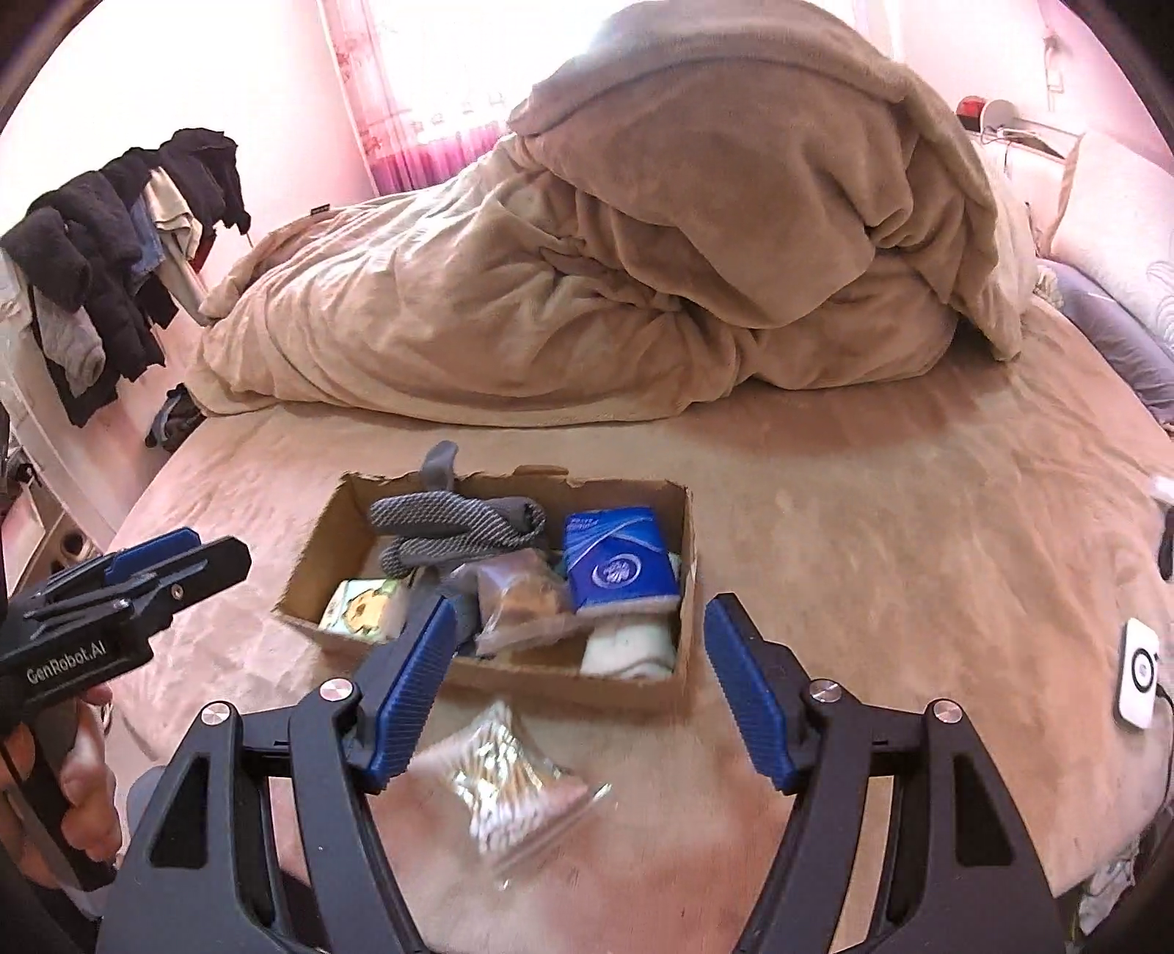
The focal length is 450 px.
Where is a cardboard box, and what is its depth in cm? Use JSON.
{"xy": [340, 551], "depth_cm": 30.5}
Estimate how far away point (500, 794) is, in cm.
19.0
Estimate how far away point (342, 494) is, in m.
0.310
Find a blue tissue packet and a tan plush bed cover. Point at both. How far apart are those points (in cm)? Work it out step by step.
Blue tissue packet: pixel (617, 555), depth ≈ 24.4 cm
Tan plush bed cover: pixel (955, 531), depth ≈ 26.4 cm
Gap in the image plane ≈ 27.6 cm
Depth gap = 26.4 − 24.4 = 2.0 cm
Total distance = √(gap in the image plane² + depth gap²) = √(27.6² + 2.0²) = 27.7 cm
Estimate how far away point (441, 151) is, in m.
2.129
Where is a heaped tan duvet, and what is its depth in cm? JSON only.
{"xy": [727, 197], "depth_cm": 23.6}
